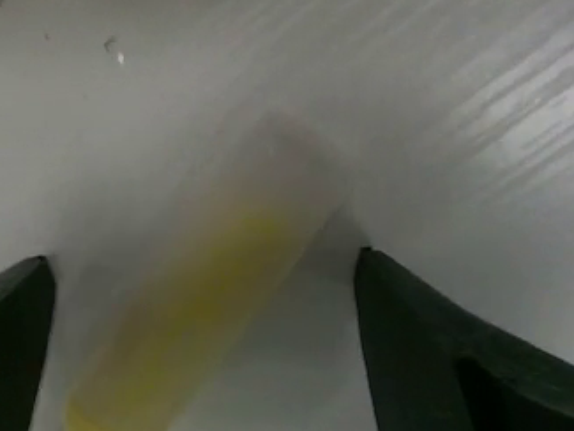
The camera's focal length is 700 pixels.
Of the point at (235,135) and the point at (181,428), the one farther from the camera is the point at (181,428).
The camera is separated from the point at (253,331) by 159 millimeters.
Measured point to point, the point at (253,331) and the point at (181,428) are 32 millimeters apart.
